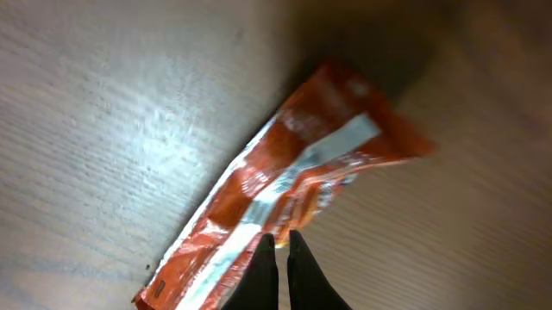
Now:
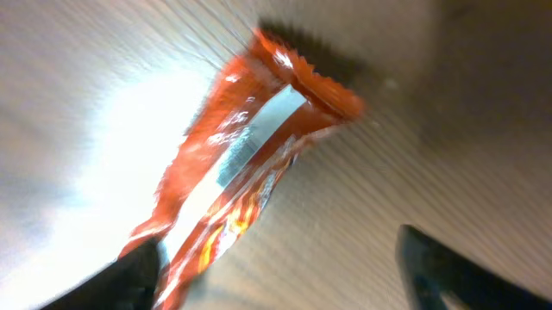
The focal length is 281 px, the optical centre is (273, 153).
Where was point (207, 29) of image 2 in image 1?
[106, 100]
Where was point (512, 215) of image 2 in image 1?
[432, 197]
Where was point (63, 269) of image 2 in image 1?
out of view
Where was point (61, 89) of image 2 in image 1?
out of view
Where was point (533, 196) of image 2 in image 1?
[445, 178]
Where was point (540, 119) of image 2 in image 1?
[432, 114]
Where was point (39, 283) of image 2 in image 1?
out of view
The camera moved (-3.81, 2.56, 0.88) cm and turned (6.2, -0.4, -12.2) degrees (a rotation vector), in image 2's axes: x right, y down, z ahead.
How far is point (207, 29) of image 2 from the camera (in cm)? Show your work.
Same point in image 1: (106, 100)
Lens distortion: small
Corrected for the turn = (106, 100) rotated by (-6.2, 0.4, 12.2) degrees = (123, 98)
Shift in x = 123 - 207 = -84 px
Pixels from centre = 123 - 273 = -150 px
Depth = (focal length * move right - pixels from centre * move ahead) / shift = (281 * (-3.81) - (-150) * 0.88) / (-84) = (-1070.61 - (-132)) / (-84) = -938.61 / (-84) = 11.2 cm
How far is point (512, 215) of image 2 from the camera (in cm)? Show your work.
Same point in image 1: (432, 197)
Lens distortion: small
Corrected for the turn = (432, 197) rotated by (-6.2, 0.4, 12.2) degrees = (423, 263)
Shift in x = 423 - 512 = -89 px
Pixels from centre = 423 - 273 = 150 px
Depth = (focal length * move right - pixels from centre * move ahead) / shift = (281 * (-3.81) - 150 * 0.88) / (-89) = (-1070.61 - 132) / (-89) = -1202.61 / (-89) = 13.5 cm
